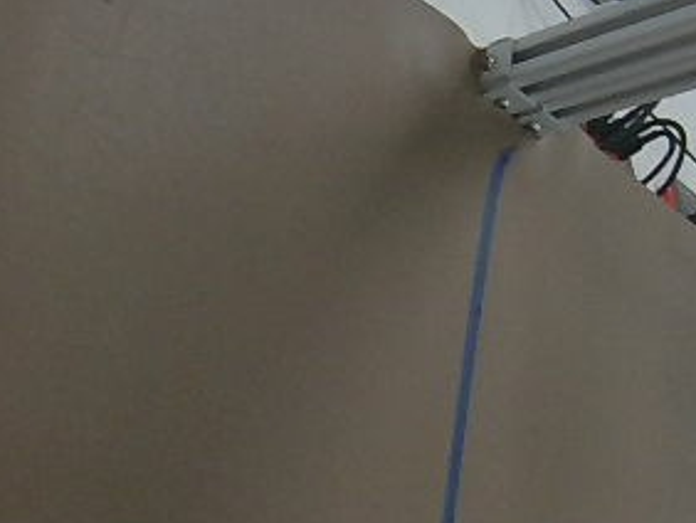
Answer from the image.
(1) Where along the depth axis is pixel <309, 287>, counting from the camera, in meters? Round it.
Solution: Its depth is about 0.59 meters.
(2) Need to know the nearer one: pixel <33, 60> or pixel <642, 474>.
Solution: Pixel <33, 60> sits closer.
(3) Depth reading at pixel <571, 85>, in meters? Round it.
Solution: I'd say 0.69 meters.
(4) Between pixel <87, 511> and pixel <642, 474>, what's the distance, in meters? Round it.
Solution: Around 0.44 meters.
(5) Pixel <87, 511> — depth, in meters? Round it.
Solution: It's about 0.48 meters away.
(6) What distance separates pixel <92, 87> from the camera, in meters? Round it.
Solution: Its depth is about 0.52 meters.
(7) Now find how far pixel <309, 287> is from pixel <571, 85>. [meters] Round it.
Solution: Best guess: 0.21 meters.
(8) What's the depth of pixel <11, 208> in this frame, in meters? Round it.
Solution: The camera is 0.48 meters from pixel <11, 208>.
